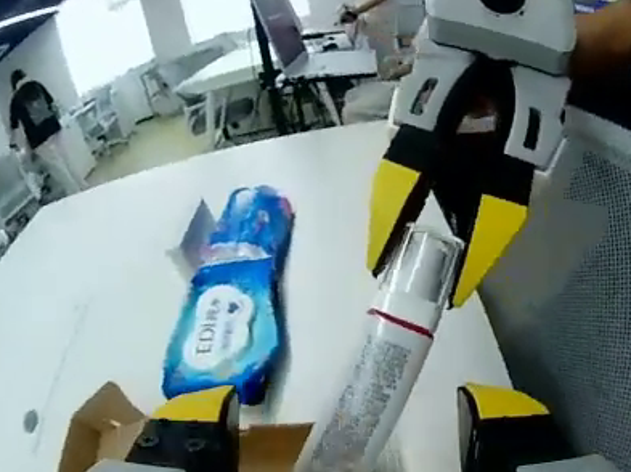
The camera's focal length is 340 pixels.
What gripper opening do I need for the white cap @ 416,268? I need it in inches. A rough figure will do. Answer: ~1 in
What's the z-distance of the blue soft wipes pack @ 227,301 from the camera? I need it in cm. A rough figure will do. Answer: ~35 cm
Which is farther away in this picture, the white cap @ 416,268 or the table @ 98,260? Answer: The table
